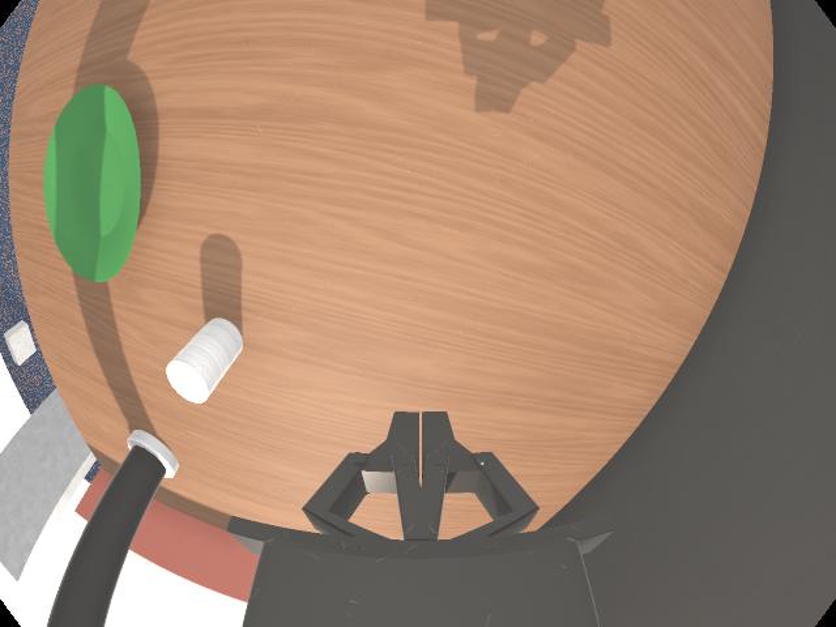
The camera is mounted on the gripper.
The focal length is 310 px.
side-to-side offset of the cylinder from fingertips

Left 152 mm

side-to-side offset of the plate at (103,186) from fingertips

Left 277 mm

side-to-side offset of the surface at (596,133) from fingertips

Right 121 mm

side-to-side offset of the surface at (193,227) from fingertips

Left 172 mm

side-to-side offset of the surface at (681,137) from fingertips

Right 210 mm

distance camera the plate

160 mm

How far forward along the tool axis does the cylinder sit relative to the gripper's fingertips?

64 mm

